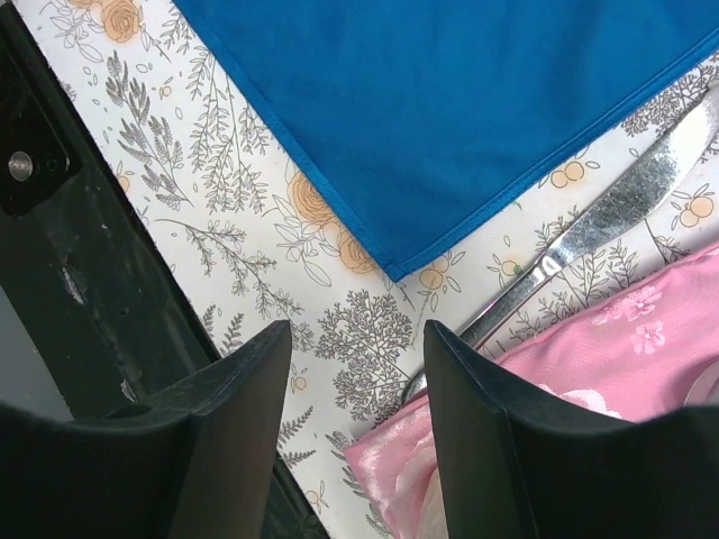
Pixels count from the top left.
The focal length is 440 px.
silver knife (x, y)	(584, 236)
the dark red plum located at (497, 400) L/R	No dark red plum in this image.
